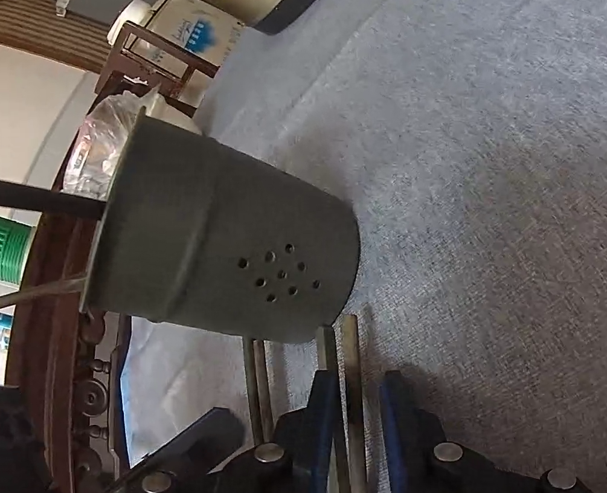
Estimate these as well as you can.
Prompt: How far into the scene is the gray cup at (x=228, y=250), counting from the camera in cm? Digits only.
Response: 12.3

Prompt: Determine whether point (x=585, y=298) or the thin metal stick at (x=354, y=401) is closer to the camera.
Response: point (x=585, y=298)

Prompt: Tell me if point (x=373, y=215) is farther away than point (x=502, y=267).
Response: yep

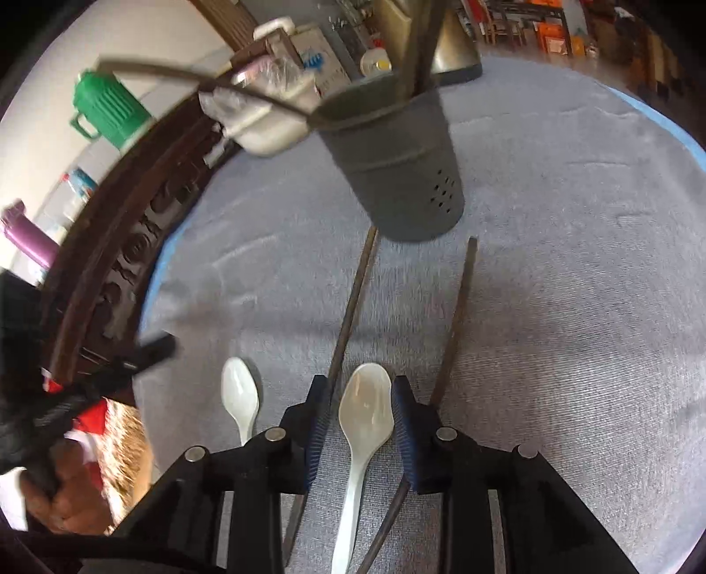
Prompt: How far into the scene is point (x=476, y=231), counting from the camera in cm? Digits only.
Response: 16.9

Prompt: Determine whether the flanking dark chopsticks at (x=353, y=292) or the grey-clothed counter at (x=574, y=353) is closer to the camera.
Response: grey-clothed counter

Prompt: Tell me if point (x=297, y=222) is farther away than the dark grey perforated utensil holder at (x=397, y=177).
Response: yep

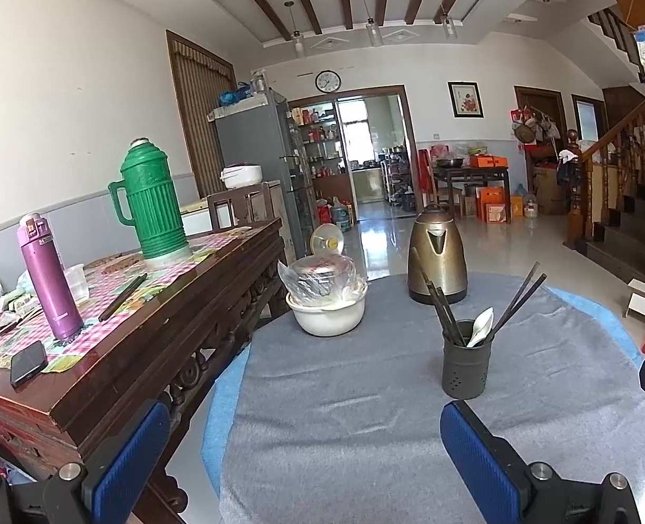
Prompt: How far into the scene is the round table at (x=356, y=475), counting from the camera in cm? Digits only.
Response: 33.1

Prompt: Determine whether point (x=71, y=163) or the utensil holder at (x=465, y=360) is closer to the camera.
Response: utensil holder at (x=465, y=360)

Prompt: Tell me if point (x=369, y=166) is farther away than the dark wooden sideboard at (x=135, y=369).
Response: yep

